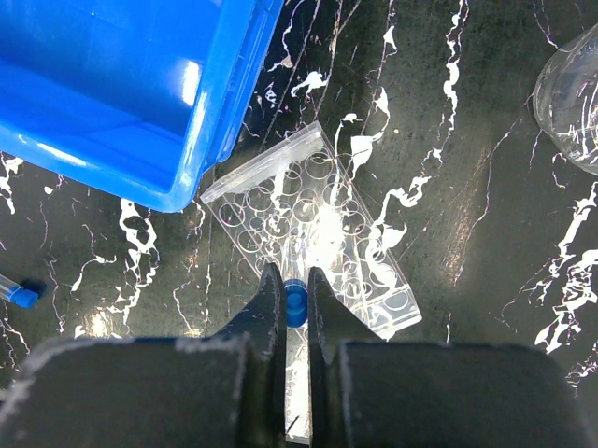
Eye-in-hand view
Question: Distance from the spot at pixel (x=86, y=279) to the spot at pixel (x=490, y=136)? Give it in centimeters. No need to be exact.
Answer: roughly 29 centimeters

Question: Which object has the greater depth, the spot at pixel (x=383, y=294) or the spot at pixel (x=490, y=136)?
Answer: the spot at pixel (x=383, y=294)

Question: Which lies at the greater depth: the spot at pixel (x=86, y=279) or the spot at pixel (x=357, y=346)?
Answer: the spot at pixel (x=86, y=279)

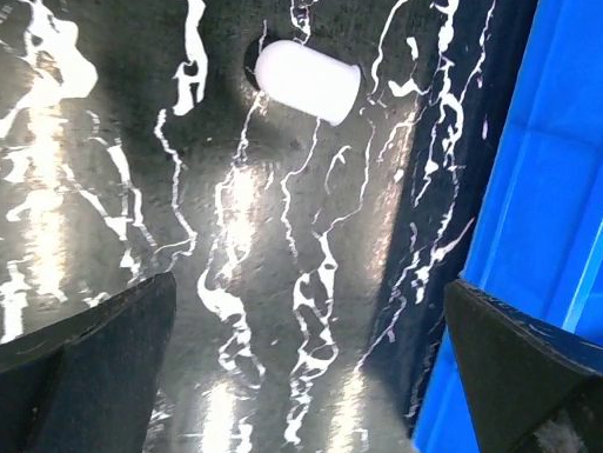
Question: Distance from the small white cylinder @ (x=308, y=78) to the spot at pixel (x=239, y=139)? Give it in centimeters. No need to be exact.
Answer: roughly 5 centimeters

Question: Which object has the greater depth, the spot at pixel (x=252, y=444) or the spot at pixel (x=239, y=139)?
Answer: the spot at pixel (x=252, y=444)

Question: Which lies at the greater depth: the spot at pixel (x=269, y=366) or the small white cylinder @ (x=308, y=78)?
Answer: the spot at pixel (x=269, y=366)

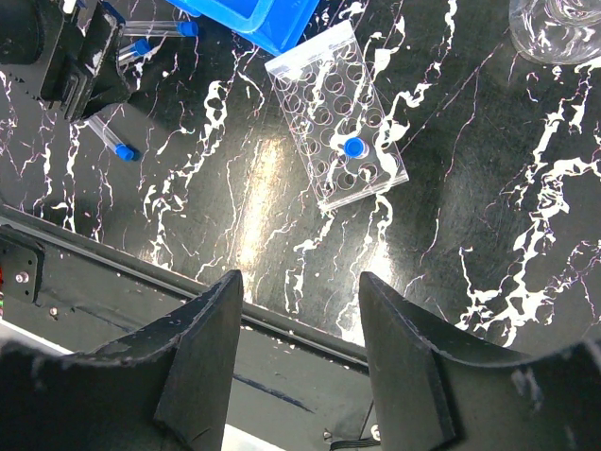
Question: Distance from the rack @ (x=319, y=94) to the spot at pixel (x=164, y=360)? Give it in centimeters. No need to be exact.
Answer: roughly 30 centimeters

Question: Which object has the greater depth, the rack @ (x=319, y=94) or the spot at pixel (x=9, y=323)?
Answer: the spot at pixel (x=9, y=323)

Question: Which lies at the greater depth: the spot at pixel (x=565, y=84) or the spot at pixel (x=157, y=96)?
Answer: the spot at pixel (x=157, y=96)

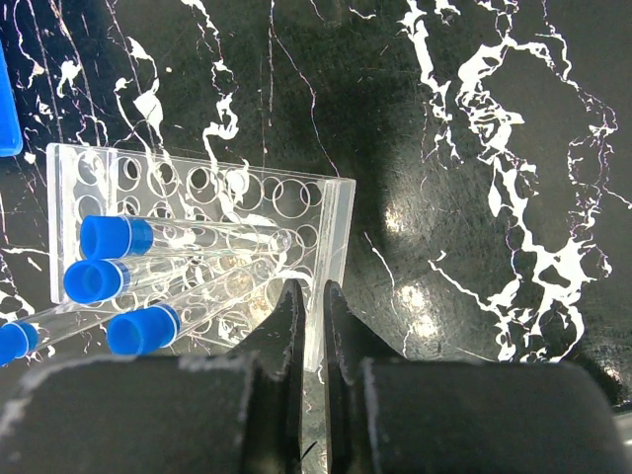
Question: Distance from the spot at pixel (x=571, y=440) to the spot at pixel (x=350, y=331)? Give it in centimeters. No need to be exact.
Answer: roughly 7 centimeters

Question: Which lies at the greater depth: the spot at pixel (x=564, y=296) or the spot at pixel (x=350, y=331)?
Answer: the spot at pixel (x=564, y=296)

